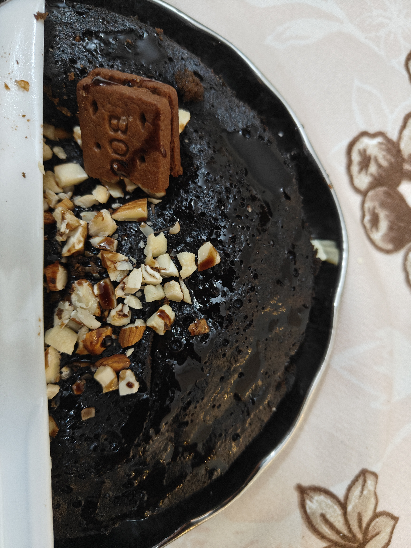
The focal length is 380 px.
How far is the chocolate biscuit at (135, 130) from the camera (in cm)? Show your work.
Opposite edges: (137, 75), (137, 185)
True span ~ 4.1 cm
Span in the image = 185 - 75 = 110 px
Distance = focal length * true span / span in the image = 380 * 4.1 / 110 = 14.2 cm
